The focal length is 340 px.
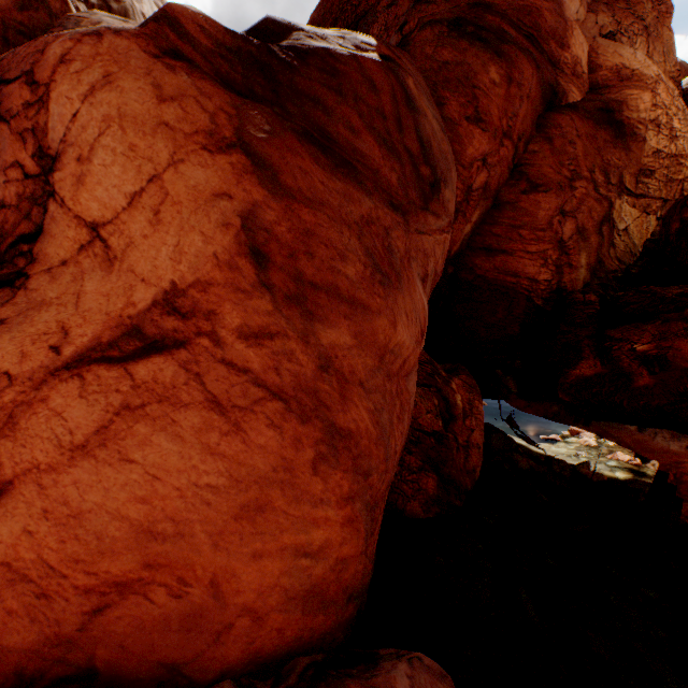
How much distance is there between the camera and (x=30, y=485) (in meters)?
5.54

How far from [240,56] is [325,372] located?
7970 mm

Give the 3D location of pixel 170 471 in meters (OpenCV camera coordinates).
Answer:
(-3.04, 2.23, 6.02)

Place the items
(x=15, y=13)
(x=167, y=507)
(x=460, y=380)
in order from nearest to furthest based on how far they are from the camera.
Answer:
(x=167, y=507) < (x=15, y=13) < (x=460, y=380)

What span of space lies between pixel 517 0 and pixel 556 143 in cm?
670

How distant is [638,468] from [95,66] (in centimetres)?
5126

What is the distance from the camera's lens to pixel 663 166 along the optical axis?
18.0 meters

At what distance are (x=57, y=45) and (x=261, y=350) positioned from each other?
25.0ft

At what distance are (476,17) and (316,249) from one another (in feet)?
54.4

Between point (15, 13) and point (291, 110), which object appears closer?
point (291, 110)

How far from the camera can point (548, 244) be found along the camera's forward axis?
16594 mm

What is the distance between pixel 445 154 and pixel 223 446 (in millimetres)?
11327

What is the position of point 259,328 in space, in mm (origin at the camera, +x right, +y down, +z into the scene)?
(-1631, -301, 6648)

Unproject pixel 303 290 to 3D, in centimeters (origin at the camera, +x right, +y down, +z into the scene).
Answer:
(-86, -114, 736)

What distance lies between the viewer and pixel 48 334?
19.9 ft

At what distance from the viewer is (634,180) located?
17969 millimetres

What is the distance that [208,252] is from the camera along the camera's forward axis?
646 centimetres

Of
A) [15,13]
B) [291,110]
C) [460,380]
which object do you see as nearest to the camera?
[291,110]

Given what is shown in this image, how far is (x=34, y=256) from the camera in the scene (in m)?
6.73

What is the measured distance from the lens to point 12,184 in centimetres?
688

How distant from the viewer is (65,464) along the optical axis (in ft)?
18.6

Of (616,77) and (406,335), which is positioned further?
(616,77)

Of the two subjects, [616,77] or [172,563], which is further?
[616,77]
